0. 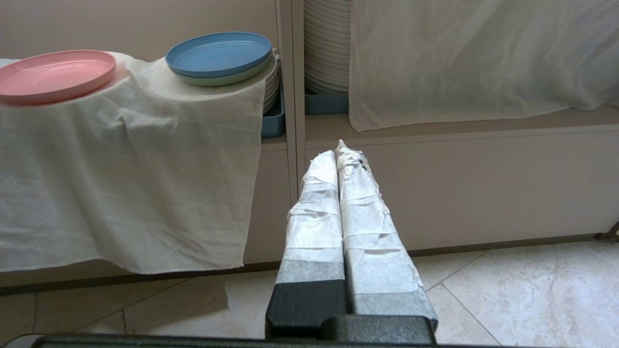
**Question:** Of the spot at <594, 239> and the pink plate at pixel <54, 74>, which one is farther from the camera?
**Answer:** The spot at <594, 239>.

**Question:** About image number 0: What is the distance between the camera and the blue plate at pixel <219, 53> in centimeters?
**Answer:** 60.6 centimeters.

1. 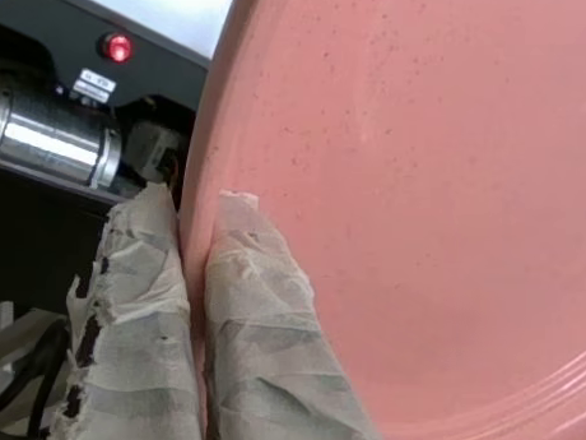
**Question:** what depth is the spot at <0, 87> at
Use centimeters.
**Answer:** 82.2 centimeters.

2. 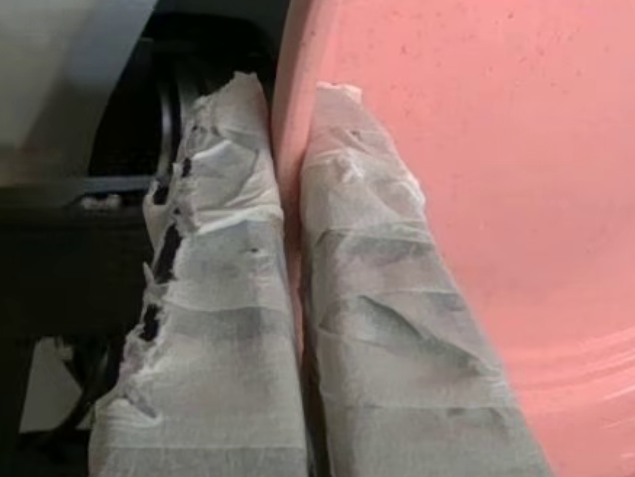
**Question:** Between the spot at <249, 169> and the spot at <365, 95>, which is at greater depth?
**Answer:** The spot at <365, 95>.

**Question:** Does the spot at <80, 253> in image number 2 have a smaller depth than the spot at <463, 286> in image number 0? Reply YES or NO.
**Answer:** YES.

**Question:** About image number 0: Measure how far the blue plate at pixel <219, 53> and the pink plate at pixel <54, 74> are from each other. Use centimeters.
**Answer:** 29.9 centimeters.

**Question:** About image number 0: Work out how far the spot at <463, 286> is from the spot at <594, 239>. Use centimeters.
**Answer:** 44.8 centimeters.

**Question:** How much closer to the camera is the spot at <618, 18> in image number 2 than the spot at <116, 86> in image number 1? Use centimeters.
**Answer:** 68.0 centimeters.

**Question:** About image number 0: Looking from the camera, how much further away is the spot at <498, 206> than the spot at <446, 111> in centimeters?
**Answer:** 12.2 centimeters.

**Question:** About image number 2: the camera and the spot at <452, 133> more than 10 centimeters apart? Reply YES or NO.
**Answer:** YES.

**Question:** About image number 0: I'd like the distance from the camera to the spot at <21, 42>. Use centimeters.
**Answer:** 69.6 centimeters.

